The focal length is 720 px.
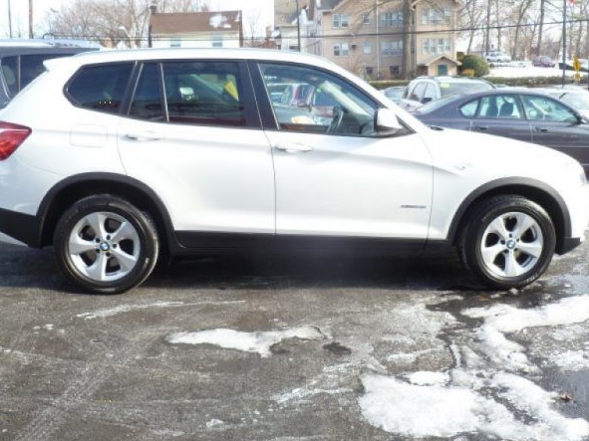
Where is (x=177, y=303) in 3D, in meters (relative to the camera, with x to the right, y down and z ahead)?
(-0.85, 0.60, 5.23)

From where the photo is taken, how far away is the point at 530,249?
17.8 feet

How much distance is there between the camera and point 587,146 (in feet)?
36.4

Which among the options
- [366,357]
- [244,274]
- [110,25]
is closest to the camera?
[366,357]

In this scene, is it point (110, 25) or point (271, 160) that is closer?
point (271, 160)

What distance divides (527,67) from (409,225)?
68.1 m

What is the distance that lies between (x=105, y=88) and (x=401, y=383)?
3097 millimetres

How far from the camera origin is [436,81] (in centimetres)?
1804

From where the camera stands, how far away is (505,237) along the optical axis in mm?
5402

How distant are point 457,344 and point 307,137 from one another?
1821mm

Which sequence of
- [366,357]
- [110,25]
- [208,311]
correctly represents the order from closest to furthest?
[366,357]
[208,311]
[110,25]

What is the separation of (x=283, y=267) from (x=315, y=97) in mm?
1592

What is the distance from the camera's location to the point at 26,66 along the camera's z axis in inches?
325

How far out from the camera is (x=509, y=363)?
4.14 metres

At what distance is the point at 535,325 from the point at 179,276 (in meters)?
2.80

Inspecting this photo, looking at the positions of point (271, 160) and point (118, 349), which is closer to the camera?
point (118, 349)

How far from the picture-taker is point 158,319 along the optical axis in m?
4.90

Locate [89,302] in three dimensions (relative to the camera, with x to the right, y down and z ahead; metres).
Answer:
(-1.50, 0.59, 5.25)

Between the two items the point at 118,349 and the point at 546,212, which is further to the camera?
the point at 546,212

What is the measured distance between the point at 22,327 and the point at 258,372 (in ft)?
5.77

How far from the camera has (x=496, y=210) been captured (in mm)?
5327

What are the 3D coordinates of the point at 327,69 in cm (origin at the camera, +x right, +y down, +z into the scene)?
(25, -114, 538)

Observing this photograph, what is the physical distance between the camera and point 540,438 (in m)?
3.30
